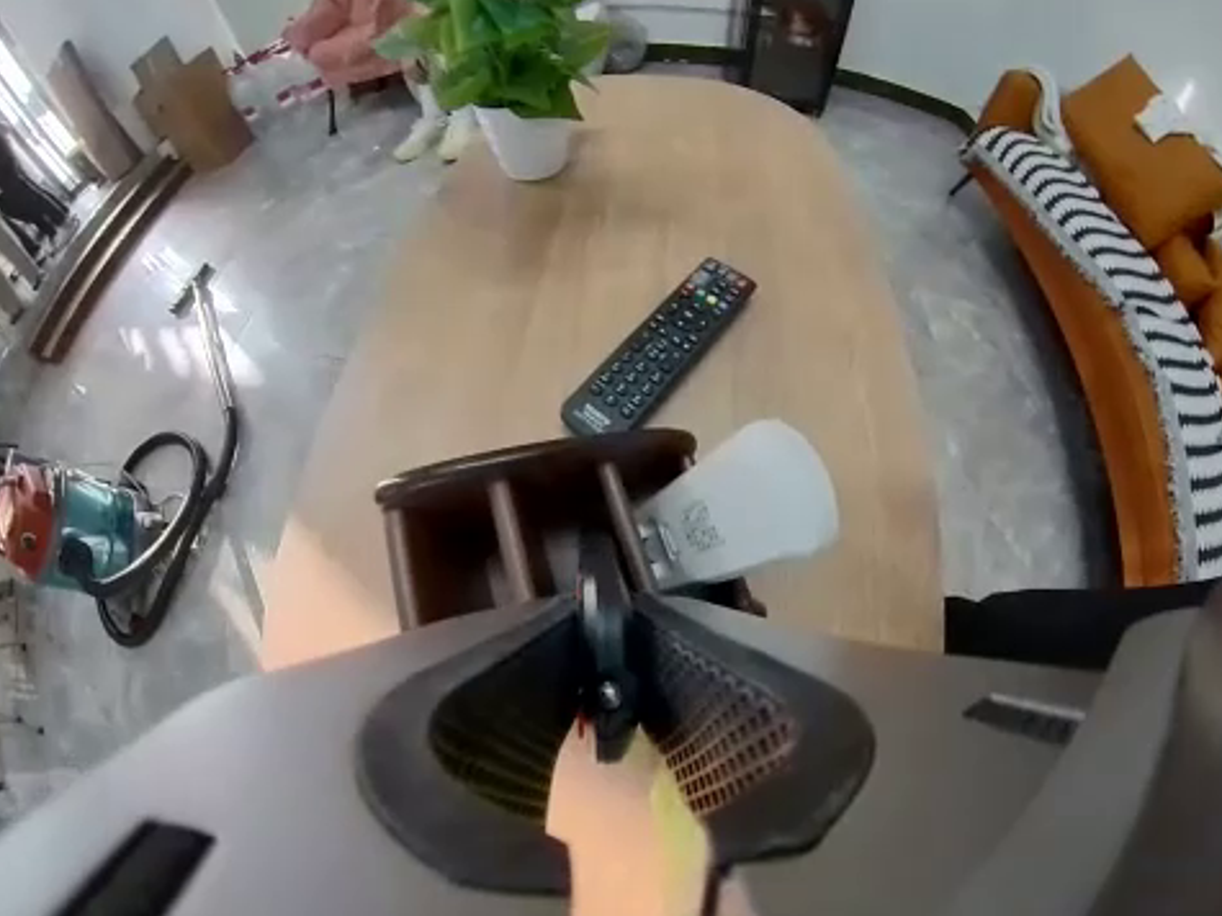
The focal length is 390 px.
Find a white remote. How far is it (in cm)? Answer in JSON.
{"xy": [747, 500], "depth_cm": 14.0}
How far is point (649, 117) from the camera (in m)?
0.469
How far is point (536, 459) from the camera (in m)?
0.159
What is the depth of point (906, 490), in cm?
24.3
